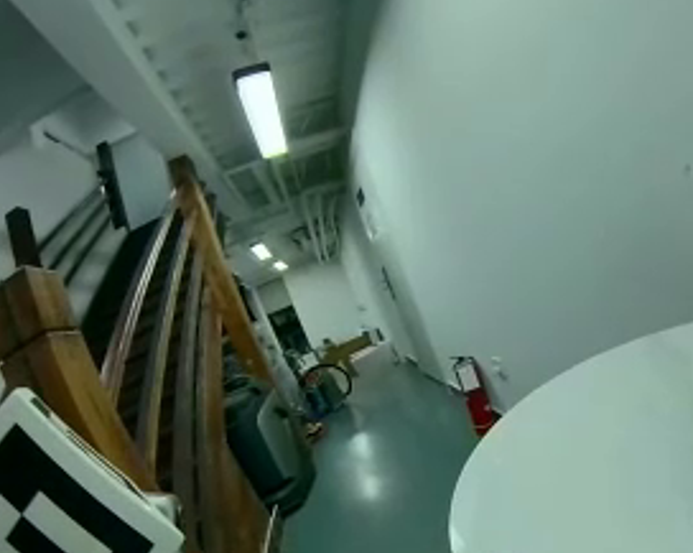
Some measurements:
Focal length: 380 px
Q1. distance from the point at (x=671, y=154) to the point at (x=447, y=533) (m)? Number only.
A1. 1.46

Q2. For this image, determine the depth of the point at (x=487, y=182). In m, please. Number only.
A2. 1.21

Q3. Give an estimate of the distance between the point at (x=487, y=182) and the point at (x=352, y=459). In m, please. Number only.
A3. 1.95

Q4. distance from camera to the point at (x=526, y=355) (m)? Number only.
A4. 1.31

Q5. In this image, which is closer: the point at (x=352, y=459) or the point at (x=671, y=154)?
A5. point at (x=671, y=154)

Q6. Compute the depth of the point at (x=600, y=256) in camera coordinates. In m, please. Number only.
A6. 0.75

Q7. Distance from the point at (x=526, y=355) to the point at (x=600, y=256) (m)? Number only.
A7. 0.67

